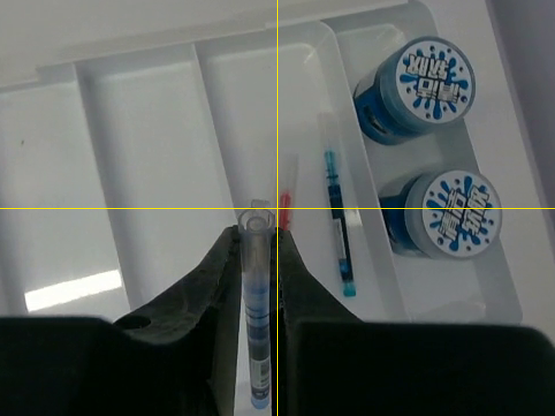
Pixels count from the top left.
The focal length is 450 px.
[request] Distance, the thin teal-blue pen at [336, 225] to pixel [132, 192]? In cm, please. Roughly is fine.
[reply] About 15cm.
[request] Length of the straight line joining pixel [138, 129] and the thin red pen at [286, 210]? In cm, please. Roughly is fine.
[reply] About 12cm.
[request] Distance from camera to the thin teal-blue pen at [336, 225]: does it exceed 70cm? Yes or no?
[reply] No.
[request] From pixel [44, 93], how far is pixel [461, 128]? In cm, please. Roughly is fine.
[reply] About 31cm.
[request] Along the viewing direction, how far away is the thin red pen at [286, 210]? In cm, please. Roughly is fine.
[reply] About 34cm.
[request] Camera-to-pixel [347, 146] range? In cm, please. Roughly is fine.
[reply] About 35cm.
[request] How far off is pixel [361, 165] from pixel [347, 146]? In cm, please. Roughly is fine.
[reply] About 2cm.
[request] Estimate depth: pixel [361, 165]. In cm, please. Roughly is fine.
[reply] About 34cm.
